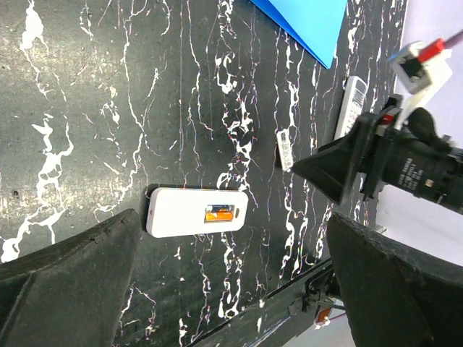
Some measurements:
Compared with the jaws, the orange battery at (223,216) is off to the left.
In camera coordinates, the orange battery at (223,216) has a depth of 36 cm.
